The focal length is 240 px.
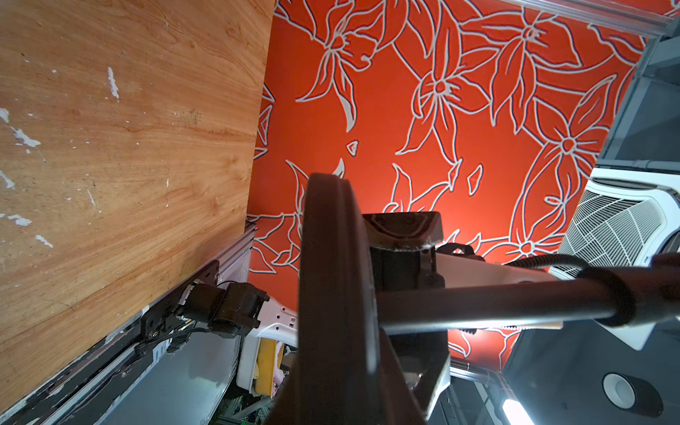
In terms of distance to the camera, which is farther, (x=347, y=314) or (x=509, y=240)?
(x=509, y=240)

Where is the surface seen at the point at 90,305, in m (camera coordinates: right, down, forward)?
(-0.299, 0.111, 0.280)

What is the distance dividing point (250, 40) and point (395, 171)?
0.46m

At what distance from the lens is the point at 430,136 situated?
677mm

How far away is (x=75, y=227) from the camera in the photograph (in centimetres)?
24.7

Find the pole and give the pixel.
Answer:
[479,305]

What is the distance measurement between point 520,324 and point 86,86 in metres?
0.39

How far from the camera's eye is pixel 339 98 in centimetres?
67.3

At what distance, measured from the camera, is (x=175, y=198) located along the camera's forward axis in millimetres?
380

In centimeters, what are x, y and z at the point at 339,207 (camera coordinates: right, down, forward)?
(-0.1, 0.1, 7.9)

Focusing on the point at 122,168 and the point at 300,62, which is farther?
the point at 300,62

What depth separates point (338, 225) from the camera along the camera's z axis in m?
0.07

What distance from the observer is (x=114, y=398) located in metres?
0.35

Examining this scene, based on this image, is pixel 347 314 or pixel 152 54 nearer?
pixel 347 314

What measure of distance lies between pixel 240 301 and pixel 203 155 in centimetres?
26.3

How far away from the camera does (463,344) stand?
80.9 cm

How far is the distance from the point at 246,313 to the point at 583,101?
96.0 centimetres

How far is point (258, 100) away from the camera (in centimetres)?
59.0
